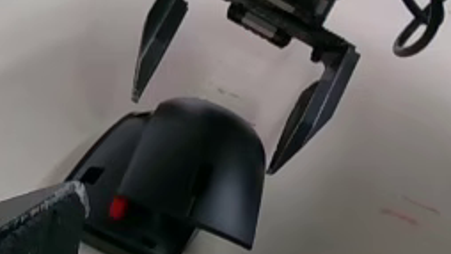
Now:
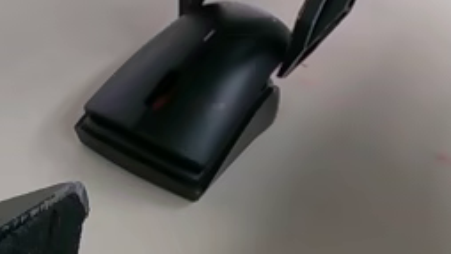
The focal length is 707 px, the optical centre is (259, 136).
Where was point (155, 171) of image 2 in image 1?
[117, 249]
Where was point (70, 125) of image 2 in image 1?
hidden
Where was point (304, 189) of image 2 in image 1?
out of view
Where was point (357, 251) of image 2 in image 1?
out of view
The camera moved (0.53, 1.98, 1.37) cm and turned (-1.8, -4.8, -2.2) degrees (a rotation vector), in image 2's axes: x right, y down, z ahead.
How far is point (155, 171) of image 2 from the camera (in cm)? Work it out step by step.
Same point in image 1: (117, 249)
Lens distortion: small
With the camera's turn undone = (117, 249) rotated by (1.8, 4.8, 2.2) degrees = (174, 221)
Disparity in y = 221 - 171 = 50 px
Pixels from centre = 221 - 136 = 85 px
Depth = (focal length * move down - pixels from centre * move ahead) / disparity = (707 * 1.98 - 85 * 1.37) / 50 = (1399.86 - 116.45) / 50 = 1283.41 / 50 = 25.7 cm
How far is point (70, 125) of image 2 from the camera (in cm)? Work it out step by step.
Same point in image 1: hidden, so can't triangulate
Estimated depth: about 27.2 cm
